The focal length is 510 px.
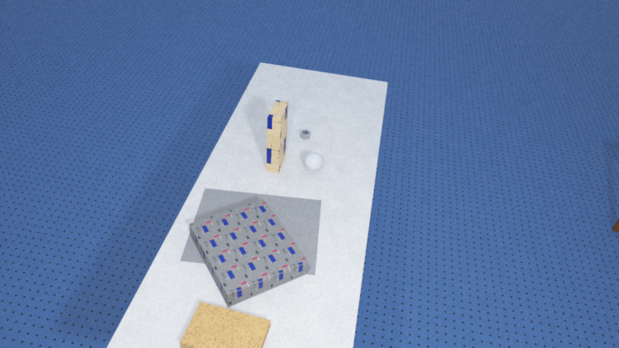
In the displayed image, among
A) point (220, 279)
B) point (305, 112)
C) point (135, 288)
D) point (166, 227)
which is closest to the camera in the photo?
point (220, 279)

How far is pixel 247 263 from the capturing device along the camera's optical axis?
1.181 metres

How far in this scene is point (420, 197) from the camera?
8.024 feet

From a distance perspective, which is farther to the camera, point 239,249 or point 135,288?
point 135,288

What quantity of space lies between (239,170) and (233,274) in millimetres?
425

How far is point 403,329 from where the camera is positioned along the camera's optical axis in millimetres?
1888

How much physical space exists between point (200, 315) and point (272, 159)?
529mm

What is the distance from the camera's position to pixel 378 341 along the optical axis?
184.4 cm

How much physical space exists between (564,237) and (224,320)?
71.24 inches

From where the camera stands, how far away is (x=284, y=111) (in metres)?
1.413

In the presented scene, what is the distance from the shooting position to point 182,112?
2839mm

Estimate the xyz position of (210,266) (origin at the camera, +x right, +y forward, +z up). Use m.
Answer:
(-0.231, 1.183, -0.215)

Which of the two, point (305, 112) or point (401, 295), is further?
point (401, 295)

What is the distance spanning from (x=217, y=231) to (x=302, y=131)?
52.6 centimetres

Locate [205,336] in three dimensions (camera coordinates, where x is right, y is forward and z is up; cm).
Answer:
(-21.7, 106.2, -34.0)

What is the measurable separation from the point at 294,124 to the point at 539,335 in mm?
1217

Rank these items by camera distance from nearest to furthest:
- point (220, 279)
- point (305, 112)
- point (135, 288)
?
point (220, 279) → point (305, 112) → point (135, 288)

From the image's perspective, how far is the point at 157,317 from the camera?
1114 mm

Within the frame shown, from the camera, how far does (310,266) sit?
124.8 cm

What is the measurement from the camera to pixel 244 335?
107.0 cm

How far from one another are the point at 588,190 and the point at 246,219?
2.034m

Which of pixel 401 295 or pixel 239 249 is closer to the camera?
pixel 239 249

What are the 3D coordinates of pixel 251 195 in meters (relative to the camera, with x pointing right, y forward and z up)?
(-0.163, 1.421, -0.061)
